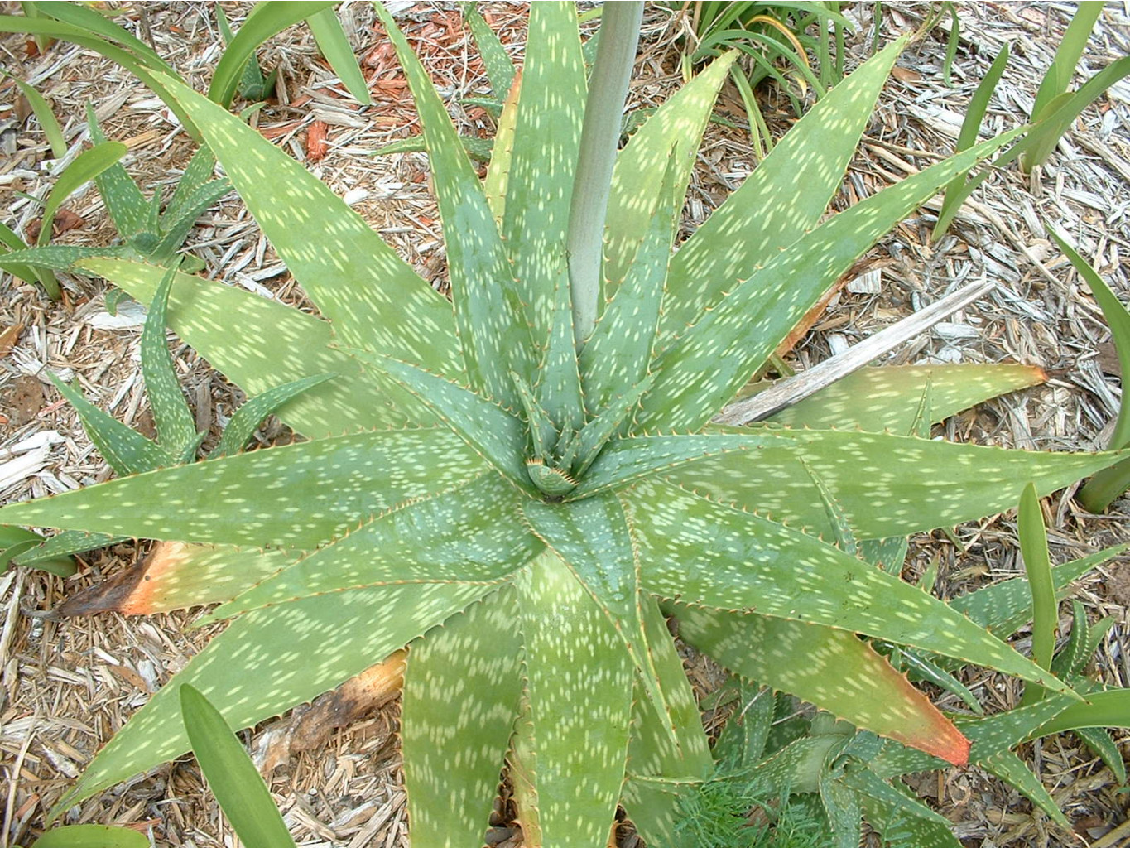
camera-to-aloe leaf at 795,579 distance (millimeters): 632
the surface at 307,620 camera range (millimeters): 698
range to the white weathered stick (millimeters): 827
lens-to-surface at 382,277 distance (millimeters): 740
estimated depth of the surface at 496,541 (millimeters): 656
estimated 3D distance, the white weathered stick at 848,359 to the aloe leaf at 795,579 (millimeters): 234
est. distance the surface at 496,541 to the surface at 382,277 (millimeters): 175
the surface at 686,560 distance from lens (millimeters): 651
